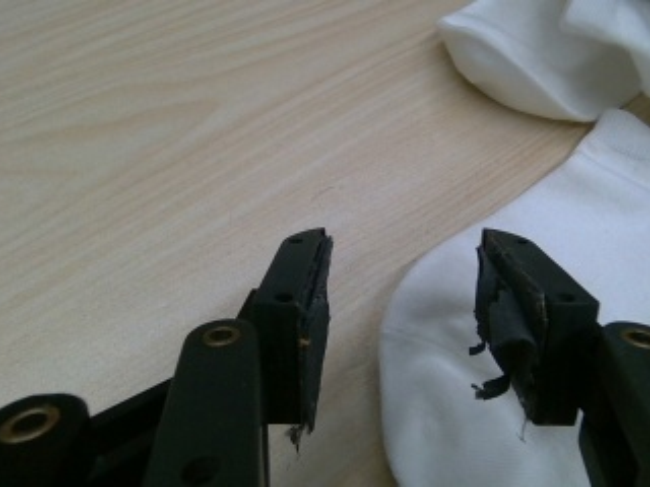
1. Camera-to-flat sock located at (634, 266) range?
Approximately 13.8 centimetres.
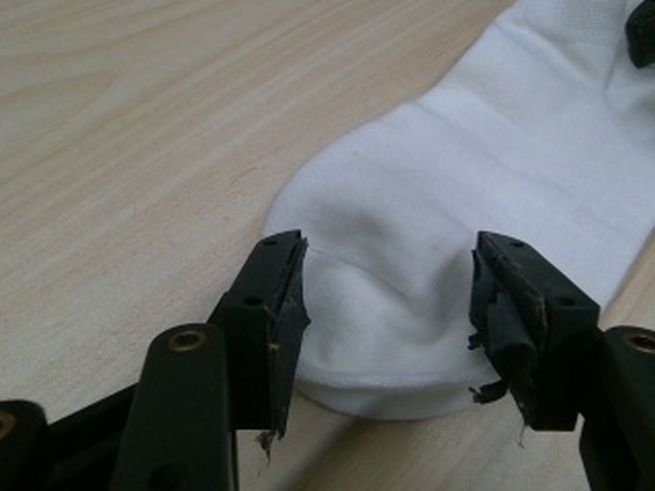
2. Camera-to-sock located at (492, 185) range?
Approximately 12.2 centimetres.
